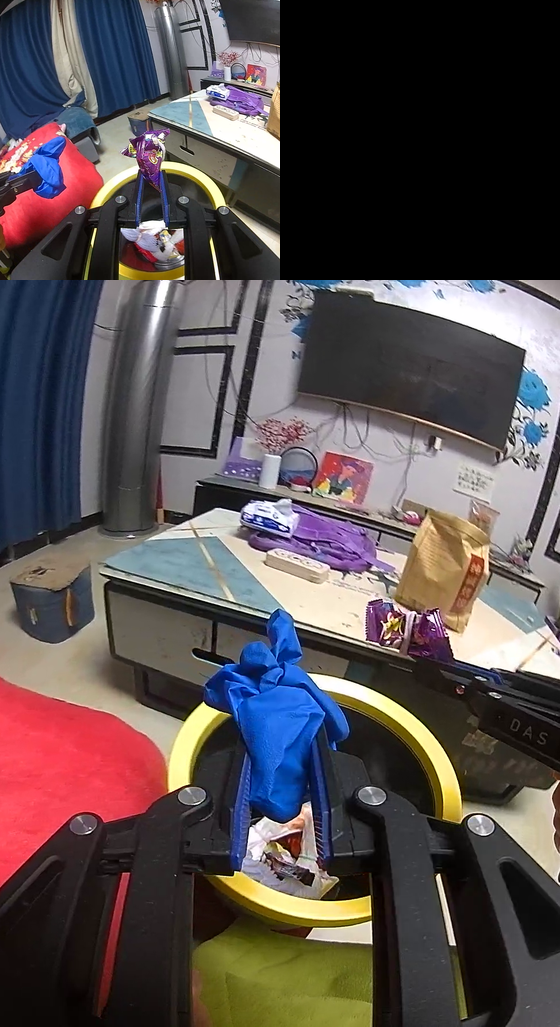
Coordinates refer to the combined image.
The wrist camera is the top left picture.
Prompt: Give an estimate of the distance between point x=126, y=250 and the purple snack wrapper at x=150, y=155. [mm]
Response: ~374 mm.

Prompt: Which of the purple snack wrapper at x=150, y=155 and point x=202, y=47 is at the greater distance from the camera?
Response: Point x=202, y=47.

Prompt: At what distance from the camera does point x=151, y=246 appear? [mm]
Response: ~293 mm.

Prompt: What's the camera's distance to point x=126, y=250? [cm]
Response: ~29.6 cm.

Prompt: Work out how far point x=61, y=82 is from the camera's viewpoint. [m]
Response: ~1.399 m.

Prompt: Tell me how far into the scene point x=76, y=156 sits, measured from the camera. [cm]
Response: ~34.3 cm.

